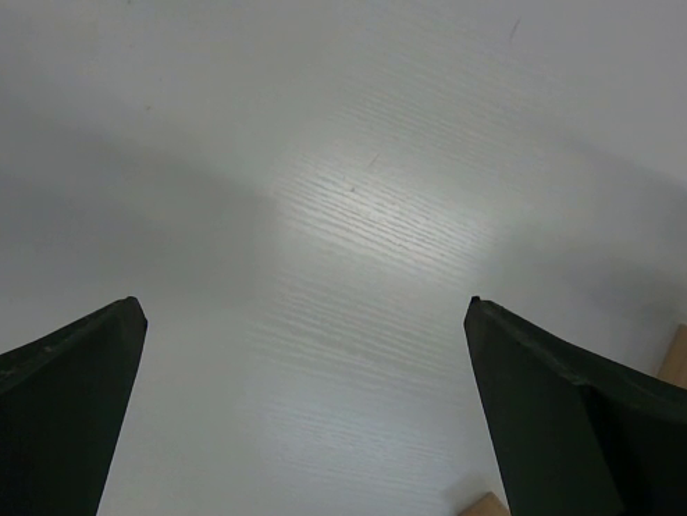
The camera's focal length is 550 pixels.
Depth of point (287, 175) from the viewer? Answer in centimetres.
30.0
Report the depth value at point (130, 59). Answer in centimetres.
27.0
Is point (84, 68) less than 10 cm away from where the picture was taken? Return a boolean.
false
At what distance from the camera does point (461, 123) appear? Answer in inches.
12.6
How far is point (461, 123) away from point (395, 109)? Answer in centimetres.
4.1
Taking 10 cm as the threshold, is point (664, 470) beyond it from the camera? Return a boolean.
false
